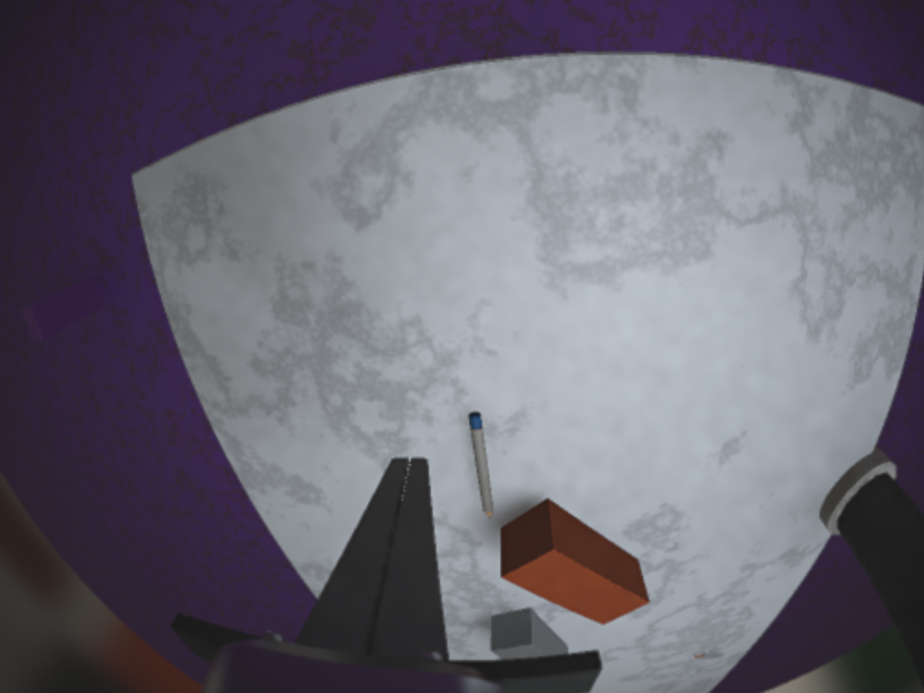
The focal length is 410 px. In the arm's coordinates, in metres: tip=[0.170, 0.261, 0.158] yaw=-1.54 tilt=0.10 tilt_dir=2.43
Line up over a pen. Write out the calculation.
Pen: at (481, 461)
Where the gripper would land: (433, 380)
Error right in the image ~ 0.025 m
Error up in the image ~ -0.051 m
Image right, in the arm's axes = (cos(yaw), sin(yaw)) = (cos(-1.54), sin(-1.54)) = (0.031, -1.000)
Image up, in the arm's axes = (-sin(yaw), cos(yaw)) = (1.000, 0.031)
Move = error right * image right + error up * image up = 0.025 * (0.031, -1.000) + (-0.051) * (1.000, 0.031) = (-0.050, -0.027) m
Goal = tip + move = (0.170, 0.261) + (-0.050, -0.027) = (0.120, 0.234) m
Length of the move = sqrt((-0.050)**2 + (-0.027)**2) = 0.057 m
Lined up to begin with (within 0.02 m)? 0.057 >= 0.02, so no
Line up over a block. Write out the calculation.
Block: at (571, 565)
Where the gripper would land: (433, 380)
Error right in the image ~ 0.081 m
Error up in the image ~ -0.108 m
Image right, in the arm's axes = (cos(yaw), sin(yaw)) = (cos(-1.54), sin(-1.54)) = (0.031, -1.000)
Image up, in the arm's axes = (-sin(yaw), cos(yaw)) = (1.000, 0.031)
Move = error right * image right + error up * image up = 0.081 * (0.031, -1.000) + (-0.108) * (1.000, 0.031) = (-0.105, -0.084) m
Goal = tip + move = (0.170, 0.261) + (-0.105, -0.084) = (0.065, 0.177) m
Length of the move = sqrt((-0.105)**2 + (-0.084)**2) = 0.134 m
Lined up to begin with (within 0.02 m)? 0.134 >= 0.02, so no
